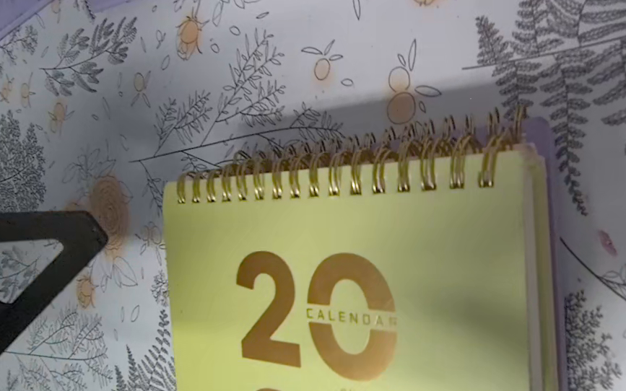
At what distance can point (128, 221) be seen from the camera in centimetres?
31.6

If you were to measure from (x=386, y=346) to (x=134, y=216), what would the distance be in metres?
0.21

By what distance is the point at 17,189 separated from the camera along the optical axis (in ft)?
1.36

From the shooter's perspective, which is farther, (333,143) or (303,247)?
(333,143)

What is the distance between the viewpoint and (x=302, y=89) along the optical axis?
21.8cm

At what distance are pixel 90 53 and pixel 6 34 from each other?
10.6 centimetres

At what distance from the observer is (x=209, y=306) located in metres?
0.20

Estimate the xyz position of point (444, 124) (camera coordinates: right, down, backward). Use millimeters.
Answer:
(47, -24, -169)

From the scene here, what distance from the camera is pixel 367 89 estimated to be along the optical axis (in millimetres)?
193

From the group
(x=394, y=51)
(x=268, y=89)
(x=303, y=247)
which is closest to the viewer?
(x=303, y=247)

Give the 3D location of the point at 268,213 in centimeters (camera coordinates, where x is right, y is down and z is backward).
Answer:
(-1.3, 0.6, -17.1)

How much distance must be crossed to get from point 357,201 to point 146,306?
0.20m

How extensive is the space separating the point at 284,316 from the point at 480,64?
10.3 cm

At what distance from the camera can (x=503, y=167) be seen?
0.11 m

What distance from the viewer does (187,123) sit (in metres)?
0.28

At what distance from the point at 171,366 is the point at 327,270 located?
6.79 inches

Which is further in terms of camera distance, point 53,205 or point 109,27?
point 53,205

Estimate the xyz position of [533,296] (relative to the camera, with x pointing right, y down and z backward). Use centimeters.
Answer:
(5.4, 2.3, -11.0)

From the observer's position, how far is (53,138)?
1.227ft

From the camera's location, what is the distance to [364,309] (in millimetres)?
144

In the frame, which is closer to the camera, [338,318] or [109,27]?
[338,318]

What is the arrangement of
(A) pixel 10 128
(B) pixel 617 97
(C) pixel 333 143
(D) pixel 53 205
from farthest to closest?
1. (A) pixel 10 128
2. (D) pixel 53 205
3. (C) pixel 333 143
4. (B) pixel 617 97
